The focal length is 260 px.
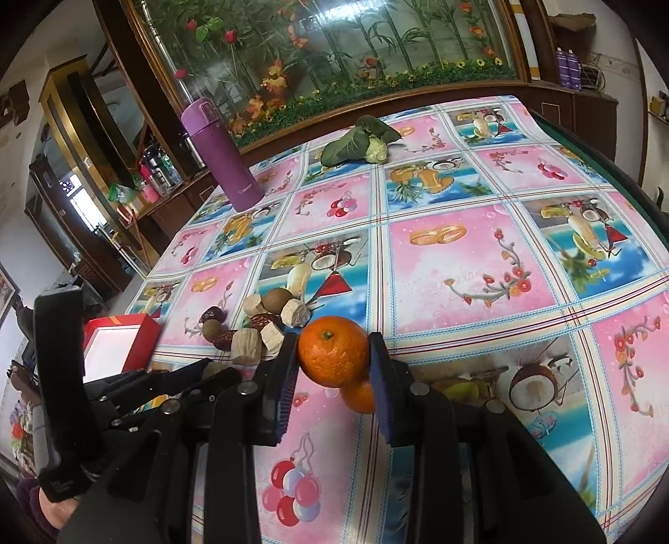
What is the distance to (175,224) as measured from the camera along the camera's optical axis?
1470 millimetres

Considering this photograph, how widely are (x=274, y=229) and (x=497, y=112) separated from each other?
459 mm

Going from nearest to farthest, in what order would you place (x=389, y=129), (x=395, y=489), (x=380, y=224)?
(x=395, y=489), (x=380, y=224), (x=389, y=129)

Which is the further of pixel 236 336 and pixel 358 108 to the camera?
pixel 358 108

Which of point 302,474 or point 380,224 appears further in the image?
point 380,224

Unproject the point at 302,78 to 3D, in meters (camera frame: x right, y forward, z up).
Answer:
(-0.146, 0.991, 0.975)

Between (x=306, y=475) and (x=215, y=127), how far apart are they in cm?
46.4

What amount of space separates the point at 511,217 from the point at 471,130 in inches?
10.35

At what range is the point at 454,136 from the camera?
358 millimetres

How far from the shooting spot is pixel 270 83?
3.196 feet

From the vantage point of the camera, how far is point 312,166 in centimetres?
46.3

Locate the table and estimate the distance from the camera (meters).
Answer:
[460, 260], 0.190 meters

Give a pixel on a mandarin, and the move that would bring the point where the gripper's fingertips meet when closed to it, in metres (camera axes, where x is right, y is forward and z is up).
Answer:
[333, 350], offset (0.000, -0.029, 0.006)

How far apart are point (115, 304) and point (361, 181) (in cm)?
382.7

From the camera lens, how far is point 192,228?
0.49 meters

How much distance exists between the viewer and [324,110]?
1.09 m

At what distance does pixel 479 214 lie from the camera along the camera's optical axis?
21.6 centimetres

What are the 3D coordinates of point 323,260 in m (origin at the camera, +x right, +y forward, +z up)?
(-0.008, 0.253, 0.015)

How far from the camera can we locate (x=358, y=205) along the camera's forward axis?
0.30 m
